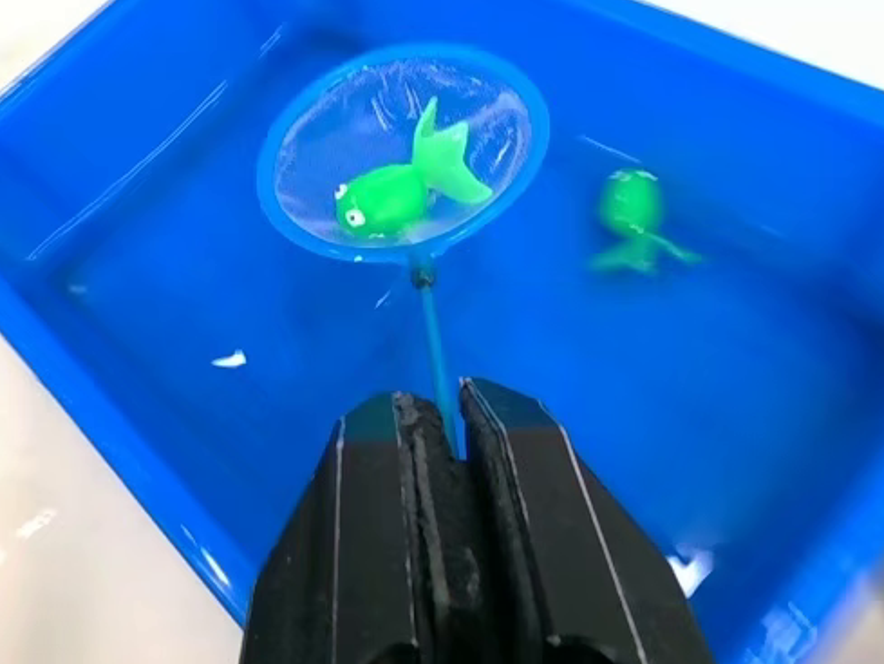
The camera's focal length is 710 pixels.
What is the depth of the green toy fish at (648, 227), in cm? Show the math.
Real size ≈ 3.1 cm
Opposite edges: (645, 272), (652, 174)
Apparent size = √((652 - 645)² + (272 - 174)²) = 98 px
Distance from the camera = focal length · real size / apparent size = 710 · 3.1 / 98 = 22.5 cm
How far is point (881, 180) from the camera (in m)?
0.17
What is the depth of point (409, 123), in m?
0.19
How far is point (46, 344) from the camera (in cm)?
20.5
